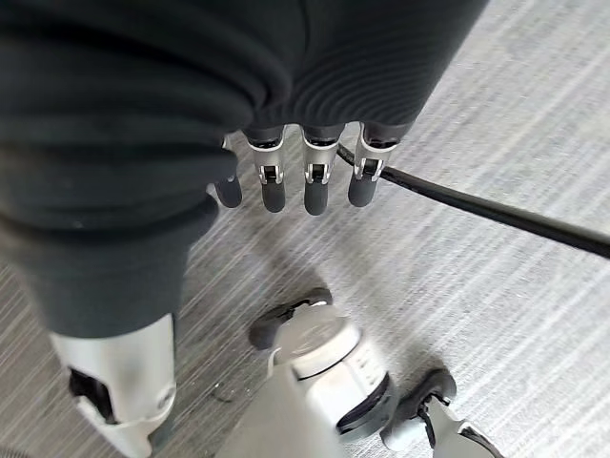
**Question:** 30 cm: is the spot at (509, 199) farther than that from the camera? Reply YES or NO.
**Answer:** YES

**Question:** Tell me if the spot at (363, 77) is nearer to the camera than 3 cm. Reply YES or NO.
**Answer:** NO

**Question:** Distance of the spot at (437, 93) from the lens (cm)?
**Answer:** 56.5 cm

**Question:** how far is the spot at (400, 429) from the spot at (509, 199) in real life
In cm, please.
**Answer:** 48.4 cm

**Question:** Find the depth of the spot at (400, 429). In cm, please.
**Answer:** 57.5 cm

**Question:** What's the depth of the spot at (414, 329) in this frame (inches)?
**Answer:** 22.9 in

